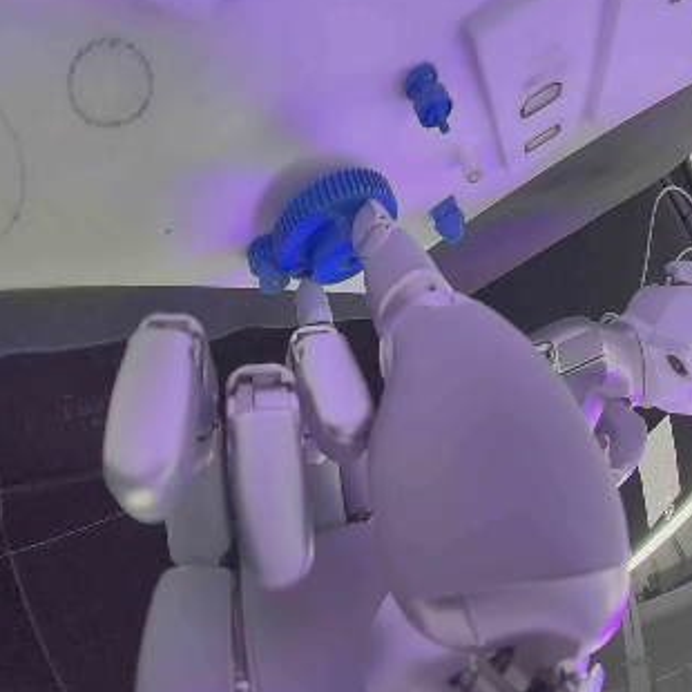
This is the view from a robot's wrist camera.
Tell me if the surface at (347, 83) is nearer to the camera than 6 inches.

Yes.

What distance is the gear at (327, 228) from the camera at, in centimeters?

13 centimeters.

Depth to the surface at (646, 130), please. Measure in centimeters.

16 centimeters.

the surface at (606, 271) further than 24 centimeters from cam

Yes.

